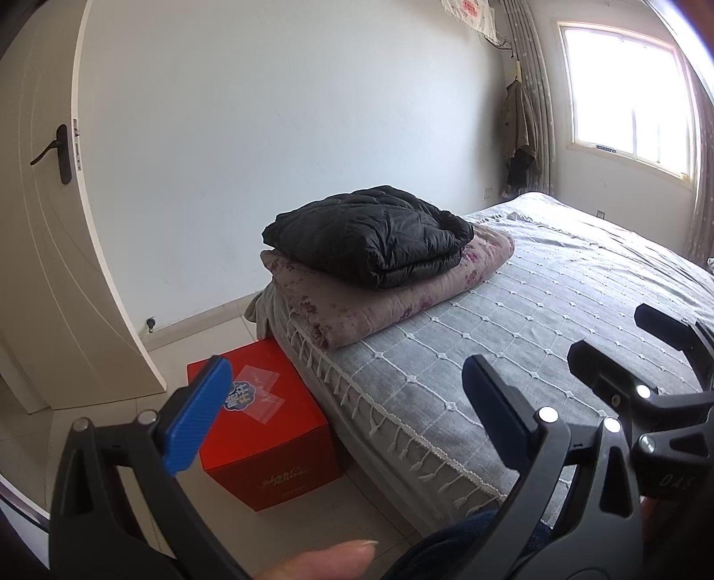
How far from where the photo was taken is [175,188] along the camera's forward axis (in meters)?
0.925

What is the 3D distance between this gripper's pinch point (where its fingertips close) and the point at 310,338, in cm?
34.6

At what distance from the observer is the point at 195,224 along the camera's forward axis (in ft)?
3.391

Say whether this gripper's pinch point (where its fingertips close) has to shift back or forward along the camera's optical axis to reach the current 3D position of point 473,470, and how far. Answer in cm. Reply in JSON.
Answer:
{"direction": "forward", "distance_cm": 8.9}

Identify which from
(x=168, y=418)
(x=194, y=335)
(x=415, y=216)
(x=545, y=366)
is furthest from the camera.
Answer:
(x=194, y=335)

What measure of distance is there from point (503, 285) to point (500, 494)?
1.402ft

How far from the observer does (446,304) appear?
487mm

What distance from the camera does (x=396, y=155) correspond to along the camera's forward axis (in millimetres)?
1452

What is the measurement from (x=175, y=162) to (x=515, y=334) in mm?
1232

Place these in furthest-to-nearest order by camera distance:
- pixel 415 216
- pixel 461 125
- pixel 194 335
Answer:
pixel 461 125
pixel 194 335
pixel 415 216

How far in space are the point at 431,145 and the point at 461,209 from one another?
1.994ft

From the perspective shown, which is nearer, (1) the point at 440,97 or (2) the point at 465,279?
(2) the point at 465,279

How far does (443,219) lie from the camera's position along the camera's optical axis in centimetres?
50.9

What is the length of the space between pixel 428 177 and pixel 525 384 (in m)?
1.625

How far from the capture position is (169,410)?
0.069m

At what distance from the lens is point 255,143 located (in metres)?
1.036

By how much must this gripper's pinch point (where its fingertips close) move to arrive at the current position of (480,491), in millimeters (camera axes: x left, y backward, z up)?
(-142, -67, -184)

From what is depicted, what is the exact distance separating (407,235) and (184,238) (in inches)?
39.68

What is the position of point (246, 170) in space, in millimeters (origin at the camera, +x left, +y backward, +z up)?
(429, -1067, 491)

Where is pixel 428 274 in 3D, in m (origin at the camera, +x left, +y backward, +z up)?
(-0.137, -0.438, 0.015)

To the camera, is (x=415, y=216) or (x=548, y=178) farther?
(x=548, y=178)

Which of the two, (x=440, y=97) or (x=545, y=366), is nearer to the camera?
(x=545, y=366)

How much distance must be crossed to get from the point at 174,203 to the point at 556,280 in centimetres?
132.6

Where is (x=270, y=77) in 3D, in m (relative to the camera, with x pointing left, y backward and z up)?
(0.330, -0.927, 0.909)

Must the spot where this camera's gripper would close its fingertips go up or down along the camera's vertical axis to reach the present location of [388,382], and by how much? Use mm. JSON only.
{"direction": "down", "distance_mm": 103}

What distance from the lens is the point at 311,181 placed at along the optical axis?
1.256m

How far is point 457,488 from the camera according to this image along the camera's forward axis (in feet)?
0.721
